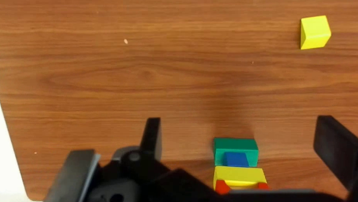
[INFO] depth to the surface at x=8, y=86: 16.1 inches
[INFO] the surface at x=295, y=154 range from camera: 16.7 inches
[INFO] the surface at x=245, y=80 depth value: 15.0 inches
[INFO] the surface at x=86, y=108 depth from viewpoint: 16.3 inches
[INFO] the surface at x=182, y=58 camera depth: 14.8 inches
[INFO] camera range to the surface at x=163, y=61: 14.9 inches
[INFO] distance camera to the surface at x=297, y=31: 13.8 inches
